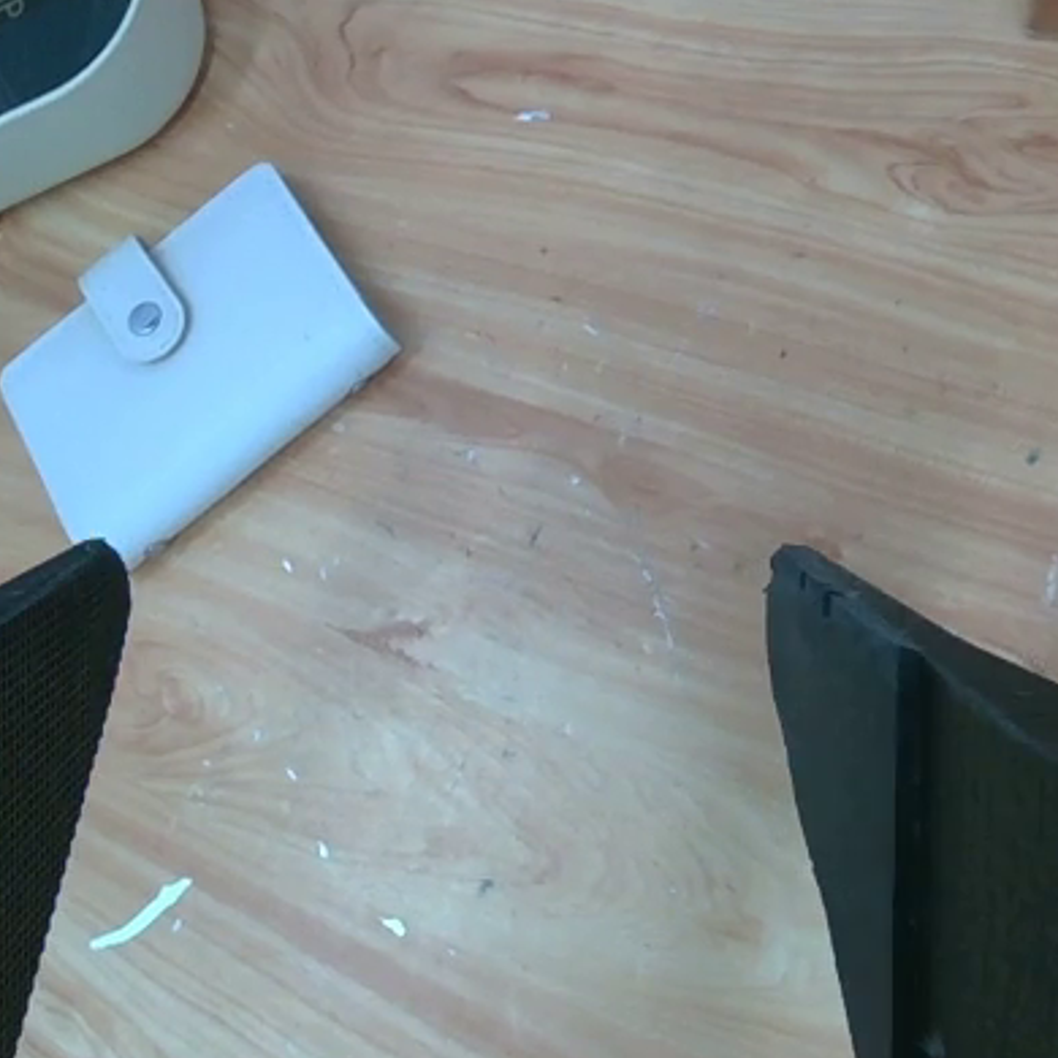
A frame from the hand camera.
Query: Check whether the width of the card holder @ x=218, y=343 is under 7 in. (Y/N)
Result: Y
